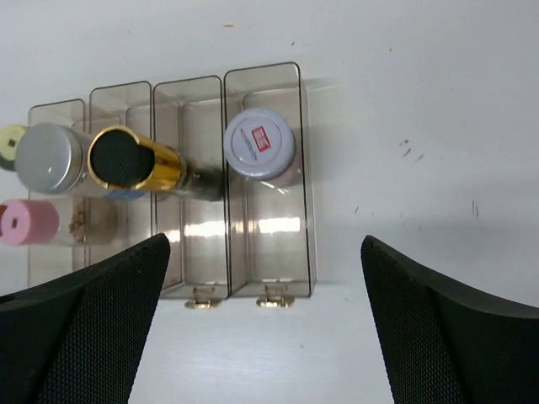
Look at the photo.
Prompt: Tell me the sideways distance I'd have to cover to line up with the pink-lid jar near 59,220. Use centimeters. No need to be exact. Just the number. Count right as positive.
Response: -22

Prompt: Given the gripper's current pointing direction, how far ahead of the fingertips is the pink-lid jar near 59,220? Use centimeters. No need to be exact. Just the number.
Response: 12

